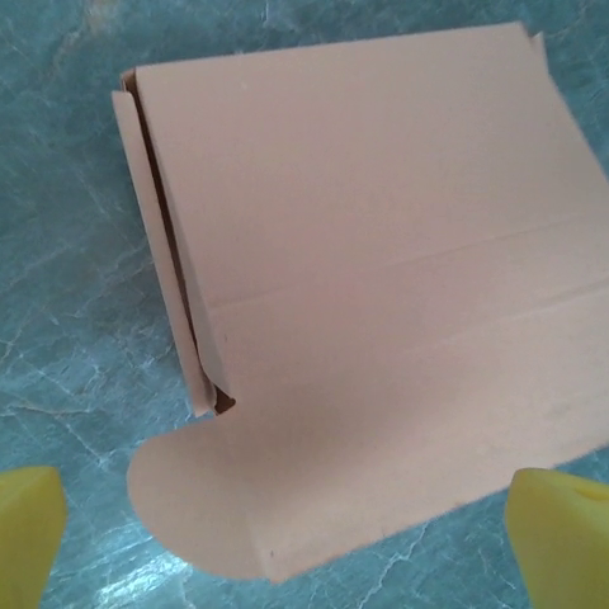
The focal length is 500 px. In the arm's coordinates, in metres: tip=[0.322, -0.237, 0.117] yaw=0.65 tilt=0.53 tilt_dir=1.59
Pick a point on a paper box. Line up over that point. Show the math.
Paper box: at (386, 255)
Where the gripper would land: (248, 448)
Offset right in the image ≈ 0.044 m
Offset up in the image ≈ 0.047 m
Image right, in the arm's axes = (cos(yaw), sin(yaw)) = (cos(0.65), sin(0.65)) = (0.796, 0.605)
Image up, in the arm's axes = (-sin(yaw), cos(yaw)) = (-0.605, 0.796)
Move = offset right * image right + offset up * image up = 0.044 * (0.796, 0.605) + 0.047 * (-0.605, 0.796) = (0.007, 0.064) m
Target = tip + move = (0.322, -0.237) + (0.007, 0.064) = (0.329, -0.173) m
Length of the move = sqrt(0.007^2 + 0.064^2) = 0.064 m
Lined up already (within 0.02 m)? 0.064 >= 0.02, so no
